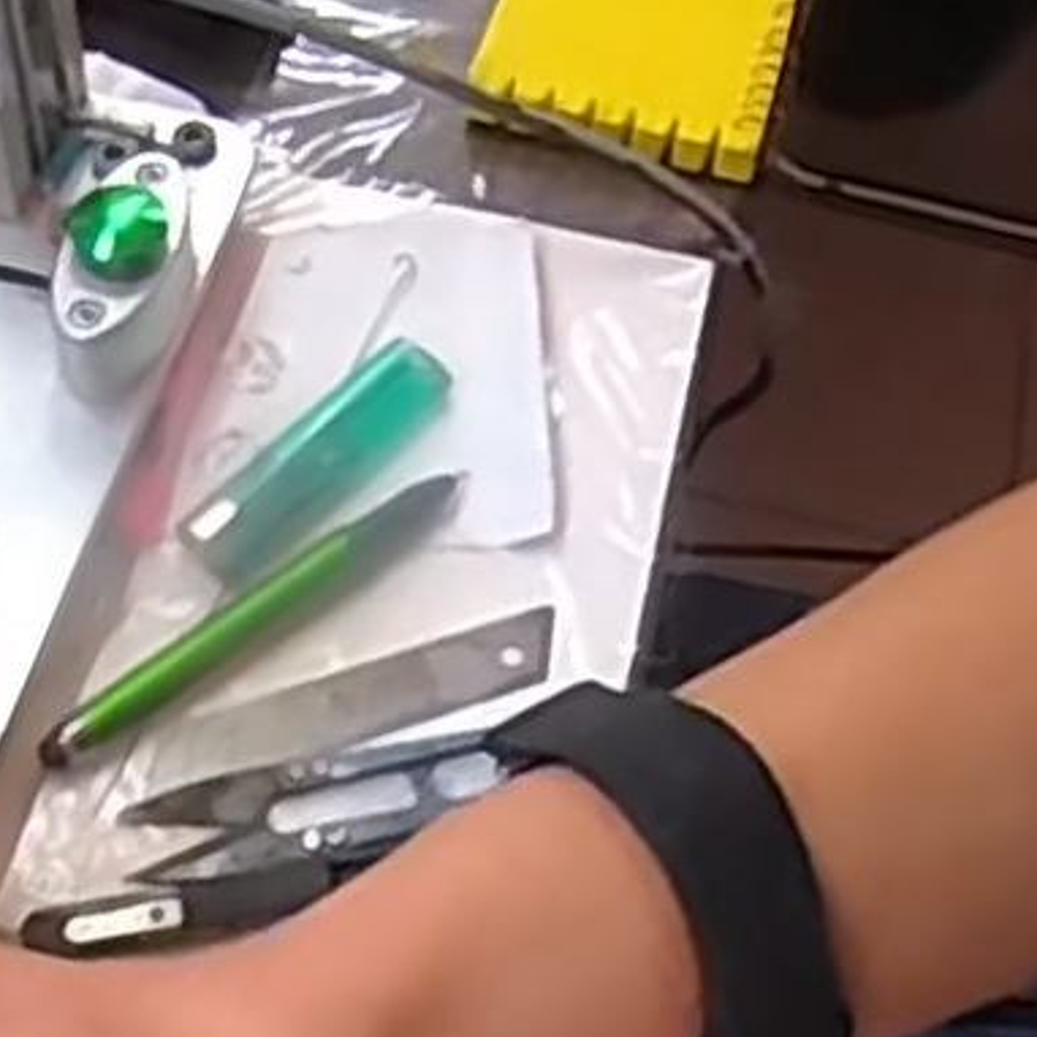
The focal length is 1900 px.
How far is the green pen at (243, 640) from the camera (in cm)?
43.6
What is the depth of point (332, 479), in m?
0.452
